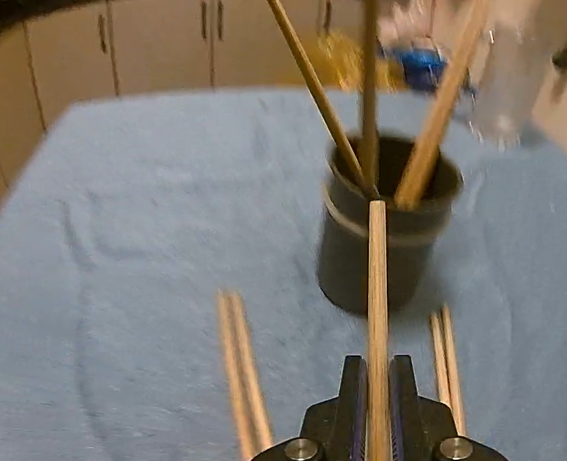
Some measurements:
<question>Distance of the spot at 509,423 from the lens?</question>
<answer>8.1 in</answer>
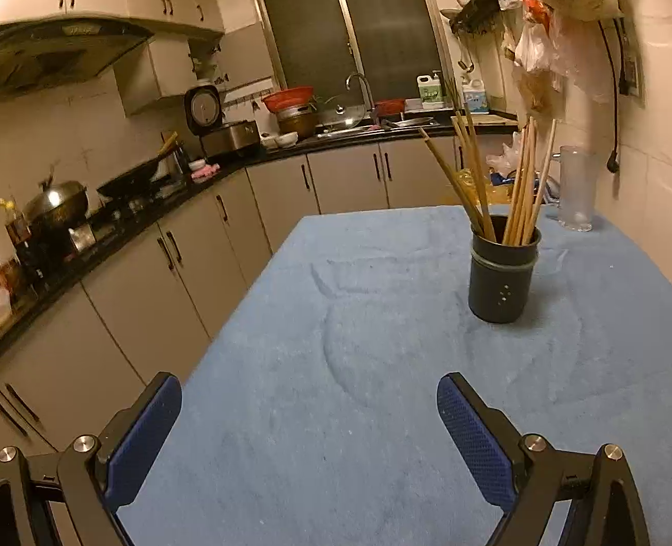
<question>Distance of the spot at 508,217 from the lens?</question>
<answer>13.1 in</answer>
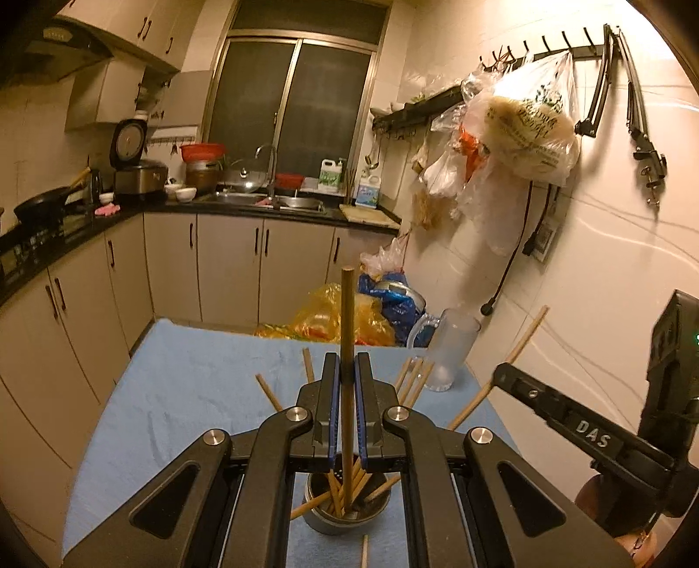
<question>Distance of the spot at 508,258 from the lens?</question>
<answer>24.3 in</answer>
